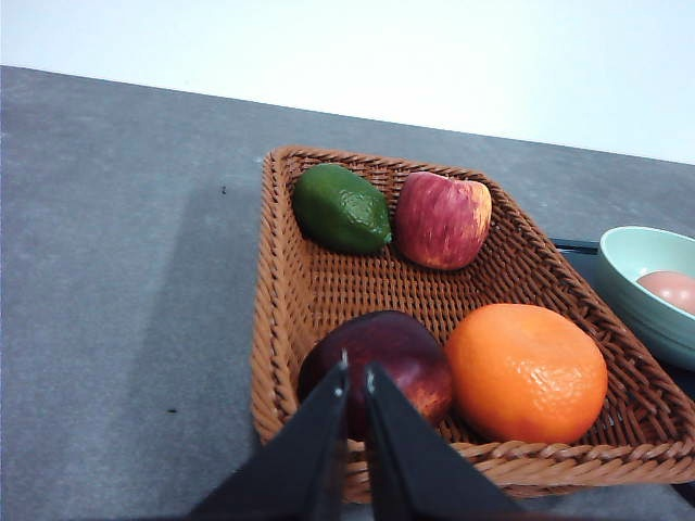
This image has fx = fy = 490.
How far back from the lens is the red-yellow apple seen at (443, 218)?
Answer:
0.340 m
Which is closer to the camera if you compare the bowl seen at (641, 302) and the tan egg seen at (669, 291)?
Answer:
The bowl
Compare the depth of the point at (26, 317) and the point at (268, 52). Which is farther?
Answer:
The point at (268, 52)
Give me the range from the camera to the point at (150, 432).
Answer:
0.232 m
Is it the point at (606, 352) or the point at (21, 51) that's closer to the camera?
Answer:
The point at (606, 352)
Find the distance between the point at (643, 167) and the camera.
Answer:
0.791 m
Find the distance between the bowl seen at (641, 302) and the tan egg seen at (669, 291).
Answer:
0.093 m
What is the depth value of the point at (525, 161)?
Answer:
0.701 m
